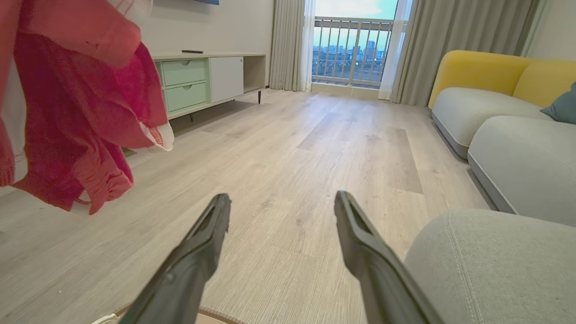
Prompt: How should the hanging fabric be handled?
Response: Pinch a fold and lift gently

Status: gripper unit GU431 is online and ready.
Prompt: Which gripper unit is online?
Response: The gripper unit online is GU431.

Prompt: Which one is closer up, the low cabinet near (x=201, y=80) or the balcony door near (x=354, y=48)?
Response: The low cabinet.

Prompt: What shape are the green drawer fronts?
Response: Rectangular

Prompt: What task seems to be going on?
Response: Something made of red and pink fabric seems to be being picked up or moved in a living room.

